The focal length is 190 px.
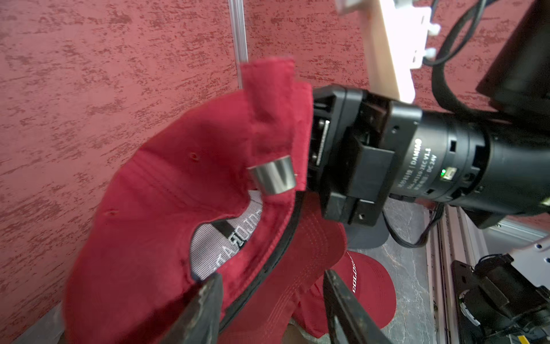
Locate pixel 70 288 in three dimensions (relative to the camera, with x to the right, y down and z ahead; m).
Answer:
(-0.098, 0.054, 0.093)

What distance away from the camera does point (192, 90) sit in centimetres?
58.0

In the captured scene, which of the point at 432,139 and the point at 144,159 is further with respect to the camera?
the point at 144,159

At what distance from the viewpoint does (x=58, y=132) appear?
14.03 inches

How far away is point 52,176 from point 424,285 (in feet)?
2.598

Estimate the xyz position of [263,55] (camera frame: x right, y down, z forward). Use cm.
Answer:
(-3.4, -37.8, 67.9)

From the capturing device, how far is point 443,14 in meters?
0.419

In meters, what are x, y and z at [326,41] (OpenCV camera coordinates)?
(0.156, -0.350, 0.557)

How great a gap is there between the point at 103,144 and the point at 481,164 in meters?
0.583

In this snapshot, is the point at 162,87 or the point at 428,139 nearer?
the point at 428,139

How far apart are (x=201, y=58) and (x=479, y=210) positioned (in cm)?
66.5

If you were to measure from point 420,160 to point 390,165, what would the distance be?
0.104 ft

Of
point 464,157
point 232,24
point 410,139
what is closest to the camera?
point 410,139

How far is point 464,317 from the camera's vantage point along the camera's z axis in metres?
0.363

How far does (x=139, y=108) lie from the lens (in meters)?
0.464

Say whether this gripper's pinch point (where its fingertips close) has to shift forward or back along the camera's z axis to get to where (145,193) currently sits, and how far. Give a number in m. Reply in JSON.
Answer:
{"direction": "forward", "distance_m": 0.028}

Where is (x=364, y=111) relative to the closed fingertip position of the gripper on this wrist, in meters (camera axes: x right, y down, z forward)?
(0.053, -0.082, 0.016)

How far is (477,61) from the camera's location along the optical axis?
42.7 centimetres

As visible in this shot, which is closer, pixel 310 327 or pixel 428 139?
pixel 428 139

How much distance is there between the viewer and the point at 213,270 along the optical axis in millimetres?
94

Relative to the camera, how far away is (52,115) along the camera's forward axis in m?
0.345

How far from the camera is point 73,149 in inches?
15.02

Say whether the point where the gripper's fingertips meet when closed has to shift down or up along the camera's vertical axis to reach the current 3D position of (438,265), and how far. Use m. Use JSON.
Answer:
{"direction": "down", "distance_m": 0.161}

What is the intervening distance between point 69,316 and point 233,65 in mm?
745

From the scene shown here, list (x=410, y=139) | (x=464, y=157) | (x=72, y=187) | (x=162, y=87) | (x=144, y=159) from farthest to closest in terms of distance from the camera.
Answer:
(x=162, y=87)
(x=72, y=187)
(x=144, y=159)
(x=464, y=157)
(x=410, y=139)

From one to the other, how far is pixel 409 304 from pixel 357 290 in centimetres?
12.9

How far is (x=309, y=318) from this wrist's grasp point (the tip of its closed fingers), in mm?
321
